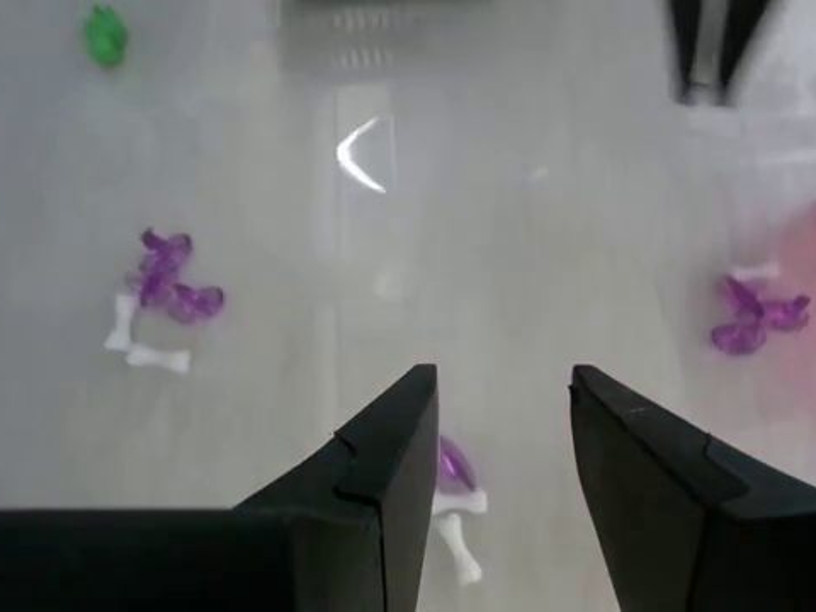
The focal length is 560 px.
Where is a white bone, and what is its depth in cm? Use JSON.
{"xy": [451, 527], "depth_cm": 20.9}
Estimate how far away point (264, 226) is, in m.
0.25
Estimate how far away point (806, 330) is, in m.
0.24
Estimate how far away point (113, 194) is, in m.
0.26
